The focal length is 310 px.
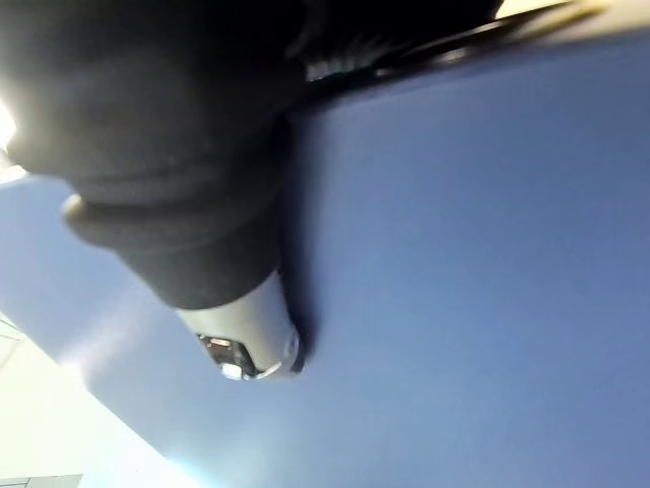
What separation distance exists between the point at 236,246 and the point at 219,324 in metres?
0.02

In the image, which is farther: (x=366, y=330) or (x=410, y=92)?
(x=366, y=330)

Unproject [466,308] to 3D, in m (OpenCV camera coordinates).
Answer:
(0.044, 0.015, 0.089)

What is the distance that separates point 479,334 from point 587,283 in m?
0.03

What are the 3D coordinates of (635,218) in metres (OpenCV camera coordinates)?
(0.055, -0.007, 0.052)

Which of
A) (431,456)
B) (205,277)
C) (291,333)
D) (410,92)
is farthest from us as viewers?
(431,456)

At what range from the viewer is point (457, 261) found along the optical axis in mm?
73

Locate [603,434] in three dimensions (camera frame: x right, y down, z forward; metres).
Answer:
(0.093, 0.057, 0.096)

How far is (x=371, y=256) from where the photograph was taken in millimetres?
74

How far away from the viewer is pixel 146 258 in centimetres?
7.4

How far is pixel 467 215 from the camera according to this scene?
0.06m

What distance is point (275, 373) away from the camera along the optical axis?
0.10 m

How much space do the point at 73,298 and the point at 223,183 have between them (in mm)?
116

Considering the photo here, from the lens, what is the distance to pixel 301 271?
0.291 feet

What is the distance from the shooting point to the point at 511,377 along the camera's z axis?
0.321 ft

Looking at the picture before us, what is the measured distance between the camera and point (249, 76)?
0.06 metres

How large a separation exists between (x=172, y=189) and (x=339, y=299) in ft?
0.17

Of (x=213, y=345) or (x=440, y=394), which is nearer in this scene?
(x=213, y=345)

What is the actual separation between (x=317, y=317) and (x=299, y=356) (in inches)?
0.72

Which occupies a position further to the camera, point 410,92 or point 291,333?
point 291,333

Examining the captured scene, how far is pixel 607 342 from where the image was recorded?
0.09m

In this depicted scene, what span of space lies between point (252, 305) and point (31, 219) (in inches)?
4.27

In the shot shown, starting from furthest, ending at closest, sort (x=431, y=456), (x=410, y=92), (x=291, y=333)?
(x=431, y=456), (x=291, y=333), (x=410, y=92)
